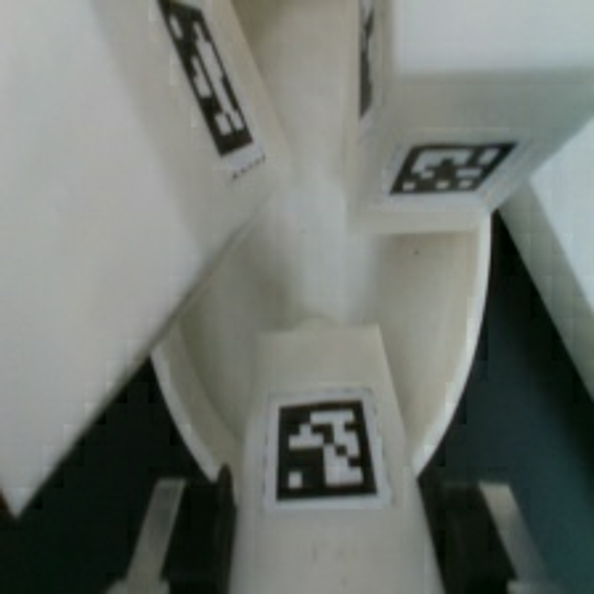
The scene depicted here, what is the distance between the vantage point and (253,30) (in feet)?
0.446

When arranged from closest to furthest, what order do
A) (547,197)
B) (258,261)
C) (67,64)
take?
(67,64) → (547,197) → (258,261)

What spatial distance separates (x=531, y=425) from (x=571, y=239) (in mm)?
50

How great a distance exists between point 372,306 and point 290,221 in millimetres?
32

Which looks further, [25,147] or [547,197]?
[547,197]

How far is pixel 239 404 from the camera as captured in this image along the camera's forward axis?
0.142m

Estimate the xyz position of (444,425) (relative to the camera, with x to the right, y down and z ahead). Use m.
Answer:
(0.042, 0.022, 0.123)

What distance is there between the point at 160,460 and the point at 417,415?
9.2cm

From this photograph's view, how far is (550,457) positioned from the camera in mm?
155

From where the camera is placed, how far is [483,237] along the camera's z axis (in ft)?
0.396

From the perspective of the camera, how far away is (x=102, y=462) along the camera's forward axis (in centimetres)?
15.4

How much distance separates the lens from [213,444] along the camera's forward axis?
0.420 feet

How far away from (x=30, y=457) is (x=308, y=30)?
107 millimetres

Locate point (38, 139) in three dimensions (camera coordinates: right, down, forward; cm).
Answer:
(-3.5, -1.1, 5.5)

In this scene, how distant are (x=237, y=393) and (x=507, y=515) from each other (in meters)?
0.089

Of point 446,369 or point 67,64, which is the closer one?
point 67,64

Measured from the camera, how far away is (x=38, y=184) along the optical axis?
5.6 centimetres

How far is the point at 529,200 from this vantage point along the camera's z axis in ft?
0.409

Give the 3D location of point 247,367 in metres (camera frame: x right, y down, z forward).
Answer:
(-0.018, 0.014, 0.142)

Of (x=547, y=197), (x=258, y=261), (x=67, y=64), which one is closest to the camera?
(x=67, y=64)

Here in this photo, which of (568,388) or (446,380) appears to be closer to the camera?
(446,380)

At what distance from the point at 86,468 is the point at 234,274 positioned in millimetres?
71

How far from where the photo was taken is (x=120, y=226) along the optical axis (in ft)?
0.186
